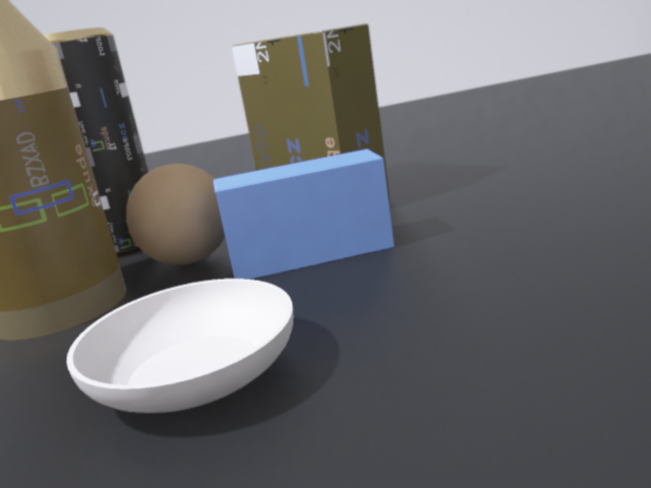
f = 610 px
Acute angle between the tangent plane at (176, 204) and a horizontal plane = 65°
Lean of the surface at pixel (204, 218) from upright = 2°
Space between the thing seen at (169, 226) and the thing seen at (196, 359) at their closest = 7 cm
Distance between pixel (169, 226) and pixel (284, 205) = 6 cm
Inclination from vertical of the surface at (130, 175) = 0°
